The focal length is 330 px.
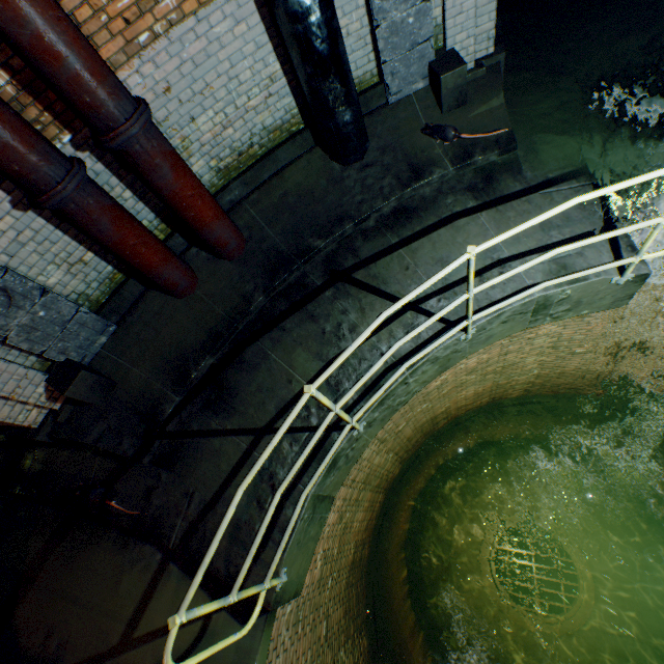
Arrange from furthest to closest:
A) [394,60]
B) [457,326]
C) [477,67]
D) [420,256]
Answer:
1. [477,67]
2. [394,60]
3. [420,256]
4. [457,326]

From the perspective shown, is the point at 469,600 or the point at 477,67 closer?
the point at 477,67

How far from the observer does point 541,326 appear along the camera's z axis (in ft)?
14.8

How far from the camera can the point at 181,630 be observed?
3.18m

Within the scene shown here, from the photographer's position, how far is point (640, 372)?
5.57m

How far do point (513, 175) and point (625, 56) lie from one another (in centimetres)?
260

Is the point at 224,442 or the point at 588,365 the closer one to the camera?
the point at 224,442

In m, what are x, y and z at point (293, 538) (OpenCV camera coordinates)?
(-0.34, 1.83, 2.94)

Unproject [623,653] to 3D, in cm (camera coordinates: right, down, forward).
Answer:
(805, 888, 918)

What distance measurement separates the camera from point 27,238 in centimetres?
346

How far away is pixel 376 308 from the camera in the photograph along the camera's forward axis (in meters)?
3.70

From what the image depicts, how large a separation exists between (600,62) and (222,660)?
826 centimetres

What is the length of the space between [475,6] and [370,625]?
1024 centimetres

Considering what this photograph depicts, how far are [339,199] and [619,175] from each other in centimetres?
318

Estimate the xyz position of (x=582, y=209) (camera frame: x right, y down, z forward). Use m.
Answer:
(2.63, -1.29, 3.48)

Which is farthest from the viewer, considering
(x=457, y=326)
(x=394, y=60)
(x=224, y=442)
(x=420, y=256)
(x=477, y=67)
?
(x=477, y=67)

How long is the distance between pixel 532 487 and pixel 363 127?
41.2 ft

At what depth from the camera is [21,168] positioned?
2.79m

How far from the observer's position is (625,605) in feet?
31.5

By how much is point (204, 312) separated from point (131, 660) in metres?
3.56

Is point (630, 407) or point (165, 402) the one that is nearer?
point (165, 402)

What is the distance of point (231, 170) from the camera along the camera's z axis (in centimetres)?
450

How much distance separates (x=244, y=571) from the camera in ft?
7.48
